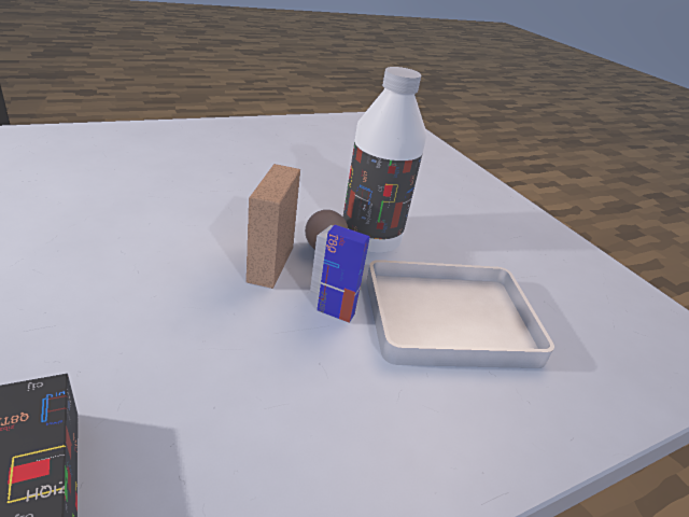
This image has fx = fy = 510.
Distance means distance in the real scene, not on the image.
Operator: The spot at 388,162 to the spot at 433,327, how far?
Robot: Approx. 14.4 centimetres
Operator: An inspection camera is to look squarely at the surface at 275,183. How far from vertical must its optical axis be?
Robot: Approx. 0 deg
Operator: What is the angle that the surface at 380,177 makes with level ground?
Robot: Approx. 90 deg
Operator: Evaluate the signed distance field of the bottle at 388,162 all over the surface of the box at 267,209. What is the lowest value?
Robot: Approx. 5.4 centimetres
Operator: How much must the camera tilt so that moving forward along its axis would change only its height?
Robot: Approx. 55 deg
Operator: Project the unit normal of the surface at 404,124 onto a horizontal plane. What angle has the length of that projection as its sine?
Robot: Approx. 60 deg
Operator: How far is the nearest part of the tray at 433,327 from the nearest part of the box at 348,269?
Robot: Approx. 1.5 centimetres
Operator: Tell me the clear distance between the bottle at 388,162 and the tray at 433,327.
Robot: Approx. 3.7 centimetres
